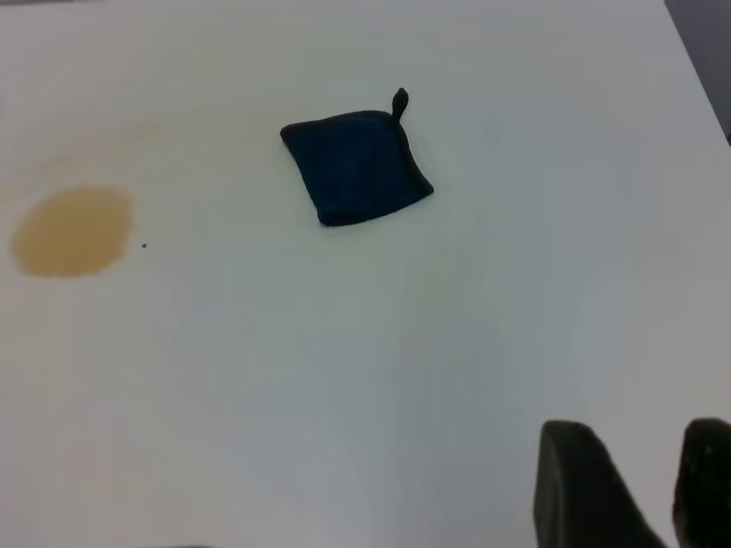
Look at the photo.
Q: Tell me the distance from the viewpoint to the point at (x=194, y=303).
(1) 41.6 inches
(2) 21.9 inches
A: 2
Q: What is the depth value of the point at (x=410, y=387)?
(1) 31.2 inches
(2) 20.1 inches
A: 2
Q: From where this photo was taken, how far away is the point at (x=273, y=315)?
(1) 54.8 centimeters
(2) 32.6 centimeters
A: 1
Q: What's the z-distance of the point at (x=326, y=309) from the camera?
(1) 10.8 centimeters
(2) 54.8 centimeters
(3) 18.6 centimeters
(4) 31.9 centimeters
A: 2
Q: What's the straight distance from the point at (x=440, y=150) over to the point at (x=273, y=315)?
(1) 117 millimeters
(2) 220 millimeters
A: 2
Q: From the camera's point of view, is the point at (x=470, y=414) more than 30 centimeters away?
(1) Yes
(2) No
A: 1
